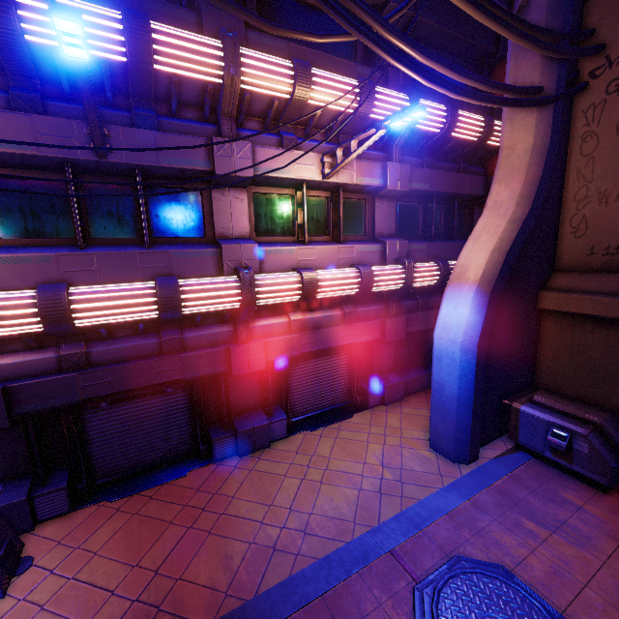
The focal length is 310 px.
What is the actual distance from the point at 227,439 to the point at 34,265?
18.3 ft

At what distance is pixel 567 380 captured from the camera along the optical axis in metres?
8.31

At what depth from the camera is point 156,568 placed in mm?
5285

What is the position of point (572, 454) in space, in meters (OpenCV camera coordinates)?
(5.83, 3.21, 6.87)

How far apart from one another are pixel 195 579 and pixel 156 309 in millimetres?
4758

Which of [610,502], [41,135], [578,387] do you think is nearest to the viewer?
[41,135]

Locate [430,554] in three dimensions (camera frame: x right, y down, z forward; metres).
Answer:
(2.10, 4.25, 5.37)

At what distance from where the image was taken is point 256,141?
24.6ft

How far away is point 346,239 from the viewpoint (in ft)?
31.1

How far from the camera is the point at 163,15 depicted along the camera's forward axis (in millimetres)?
6012

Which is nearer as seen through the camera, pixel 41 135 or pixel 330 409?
pixel 41 135

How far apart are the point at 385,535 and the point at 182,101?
31.7 feet

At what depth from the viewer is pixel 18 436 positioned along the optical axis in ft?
20.4

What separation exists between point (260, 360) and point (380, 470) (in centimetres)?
395

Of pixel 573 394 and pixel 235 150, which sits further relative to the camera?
pixel 573 394

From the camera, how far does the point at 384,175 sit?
9.16m

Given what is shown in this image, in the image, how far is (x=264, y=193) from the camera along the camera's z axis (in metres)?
8.15

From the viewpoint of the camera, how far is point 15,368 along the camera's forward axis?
5930 millimetres

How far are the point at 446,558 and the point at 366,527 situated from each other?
1.41m

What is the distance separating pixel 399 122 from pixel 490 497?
7.82 meters

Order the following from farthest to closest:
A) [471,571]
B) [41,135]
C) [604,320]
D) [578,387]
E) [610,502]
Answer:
[578,387]
[604,320]
[610,502]
[41,135]
[471,571]

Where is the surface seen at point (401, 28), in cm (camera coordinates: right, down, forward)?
(271, -823, 907)

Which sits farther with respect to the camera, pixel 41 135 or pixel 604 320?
pixel 604 320
